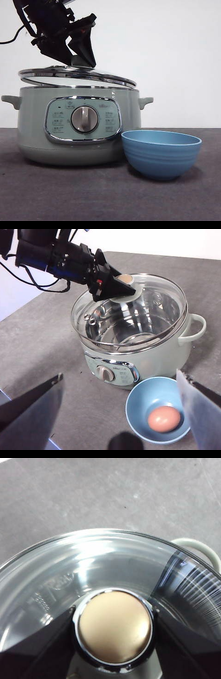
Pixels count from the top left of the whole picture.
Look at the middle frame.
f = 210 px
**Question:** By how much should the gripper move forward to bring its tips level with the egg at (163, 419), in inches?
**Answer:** 6.7 inches.

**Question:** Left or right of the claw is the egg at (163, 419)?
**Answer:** Right.

